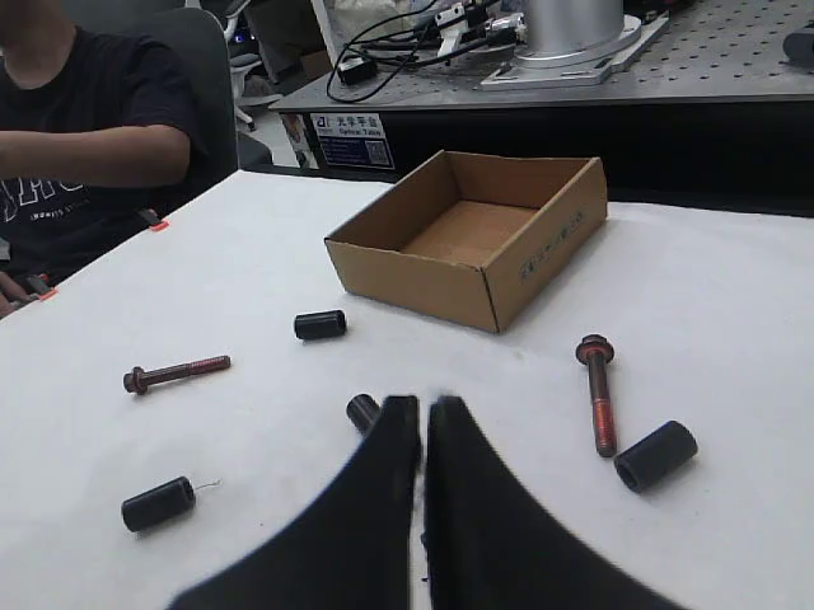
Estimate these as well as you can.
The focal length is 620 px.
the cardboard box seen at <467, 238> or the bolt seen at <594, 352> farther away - The cardboard box
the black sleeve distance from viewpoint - 811 millimetres
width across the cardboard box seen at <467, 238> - 180 millimetres
